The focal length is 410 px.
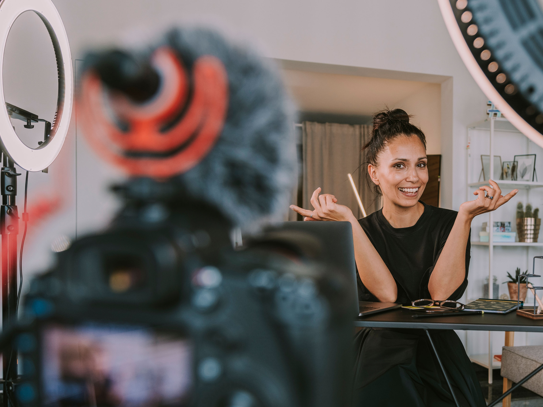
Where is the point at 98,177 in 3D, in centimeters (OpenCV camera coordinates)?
(-10, -2, 25)

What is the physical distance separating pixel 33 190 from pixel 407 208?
2.03 metres

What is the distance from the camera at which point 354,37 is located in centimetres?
279

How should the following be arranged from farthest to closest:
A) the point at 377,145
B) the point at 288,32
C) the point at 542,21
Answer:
the point at 288,32, the point at 377,145, the point at 542,21

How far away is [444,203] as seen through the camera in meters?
3.07

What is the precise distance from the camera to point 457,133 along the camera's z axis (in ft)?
9.71

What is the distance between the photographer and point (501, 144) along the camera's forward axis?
9.94 ft

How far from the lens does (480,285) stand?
295cm

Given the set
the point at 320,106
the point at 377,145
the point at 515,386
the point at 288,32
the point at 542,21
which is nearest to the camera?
the point at 542,21

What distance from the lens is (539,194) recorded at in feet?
9.83

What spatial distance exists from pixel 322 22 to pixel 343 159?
246 cm

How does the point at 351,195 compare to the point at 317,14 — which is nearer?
the point at 317,14

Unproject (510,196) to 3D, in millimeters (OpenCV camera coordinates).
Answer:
(635, -17, 1071)

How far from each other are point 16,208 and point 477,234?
2817mm

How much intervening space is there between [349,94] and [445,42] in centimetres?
135

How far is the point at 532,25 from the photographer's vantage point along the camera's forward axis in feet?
0.74

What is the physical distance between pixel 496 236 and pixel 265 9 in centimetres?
220

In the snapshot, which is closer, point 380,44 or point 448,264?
point 448,264

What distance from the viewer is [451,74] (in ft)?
9.69

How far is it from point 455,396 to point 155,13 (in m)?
2.49

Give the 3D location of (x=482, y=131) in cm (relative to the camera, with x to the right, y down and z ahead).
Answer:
(157, -53, 300)

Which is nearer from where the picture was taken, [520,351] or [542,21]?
[542,21]

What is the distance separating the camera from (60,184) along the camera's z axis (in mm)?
2404
